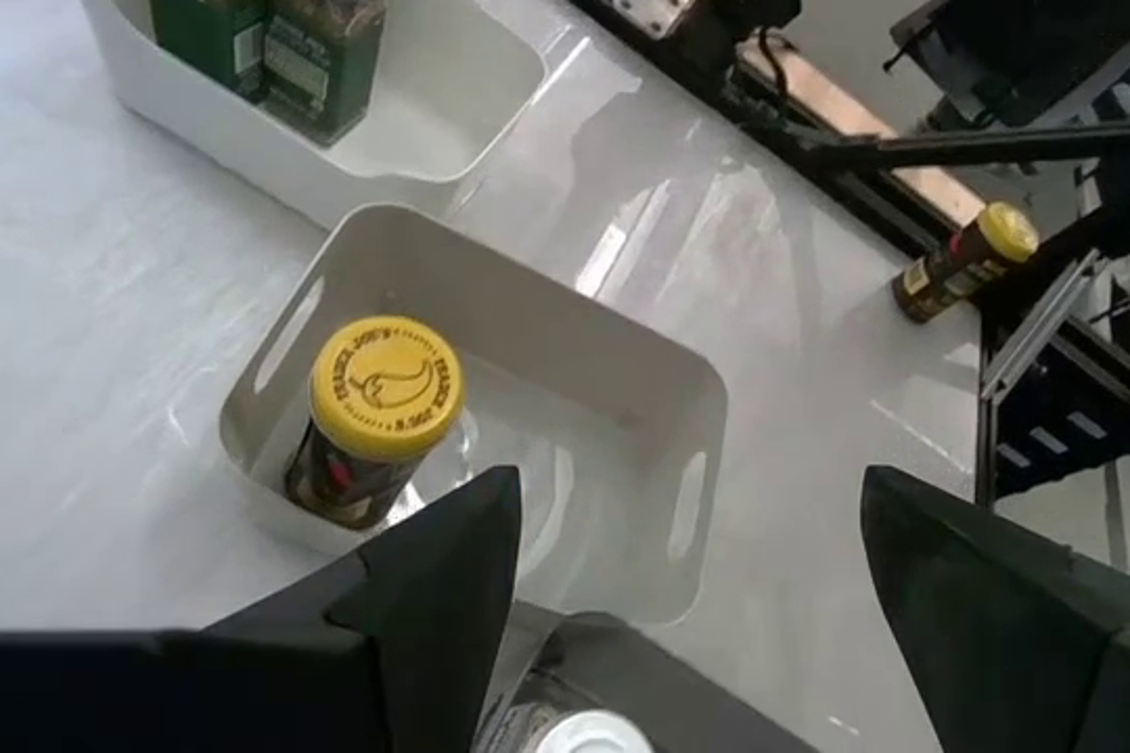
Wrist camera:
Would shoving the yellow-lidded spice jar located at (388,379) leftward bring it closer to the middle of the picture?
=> no
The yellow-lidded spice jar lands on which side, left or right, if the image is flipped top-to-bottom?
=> left
